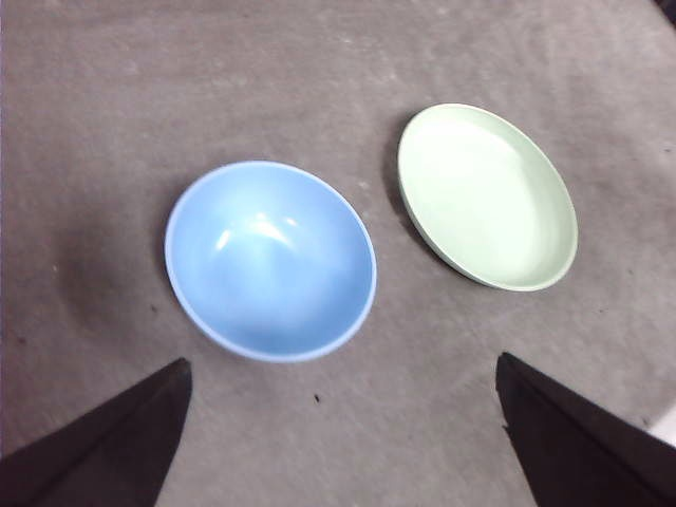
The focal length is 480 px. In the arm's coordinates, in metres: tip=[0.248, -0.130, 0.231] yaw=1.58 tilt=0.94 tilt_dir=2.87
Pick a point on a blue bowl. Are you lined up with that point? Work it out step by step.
Blue bowl: at (270, 258)
Going straight down, the gripper lands at: (230, 467)
Gap right in the picture ≈ 0.011 m
Gap up in the picture ≈ 0.140 m
Picture right, in the arm's axes = (cos(yaw), sin(yaw)) = (cos(1.58), sin(1.58)) = (-0.009, 1.000)
Picture up, in the arm's axes = (-sin(yaw), cos(yaw)) = (-1.000, -0.009)
Move = gap right × picture right + gap up × picture up = 0.011 × (-0.009, 1.000) + 0.140 × (-1.000, -0.009) = (-0.140, 0.010) m
Target = tip + move = (0.248, -0.130) + (-0.140, 0.010) = (0.108, -0.120) m
Length of the move = √((-0.140)² + 0.010²) = 0.140 m
Lined up (within 0.02 m)? 0.140 ≥ 0.02, so no
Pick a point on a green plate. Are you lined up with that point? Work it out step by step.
Green plate: at (487, 198)
Going straight down, the gripper lands at: (230, 467)
Gap right in the picture ≈ 0.224 m
Gap up in the picture ≈ 0.254 m
Picture right, in the arm's axes = (cos(yaw), sin(yaw)) = (cos(1.58), sin(1.58)) = (-0.009, 1.000)
Picture up, in the arm's axes = (-sin(yaw), cos(yaw)) = (-1.000, -0.009)
Move = gap right × picture right + gap up × picture up = 0.224 × (-0.009, 1.000) + 0.254 × (-1.000, -0.009) = (-0.256, 0.222) m
Target = tip + move = (0.248, -0.130) + (-0.256, 0.222) = (-0.008, 0.092) m
Length of the move = √((-0.256)² + 0.222²) = 0.339 m
Lined up (within 0.02 m)? 0.339 ≥ 0.02, so no
